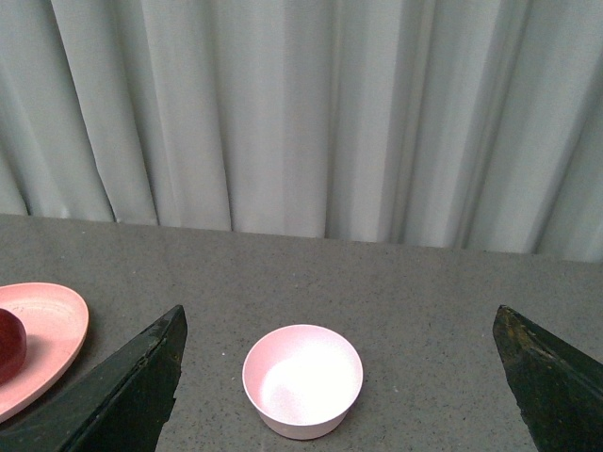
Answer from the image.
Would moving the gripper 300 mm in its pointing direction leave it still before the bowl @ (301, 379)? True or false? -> False
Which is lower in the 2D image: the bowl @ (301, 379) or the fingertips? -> The bowl @ (301, 379)
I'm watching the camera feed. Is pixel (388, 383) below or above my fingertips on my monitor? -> Below
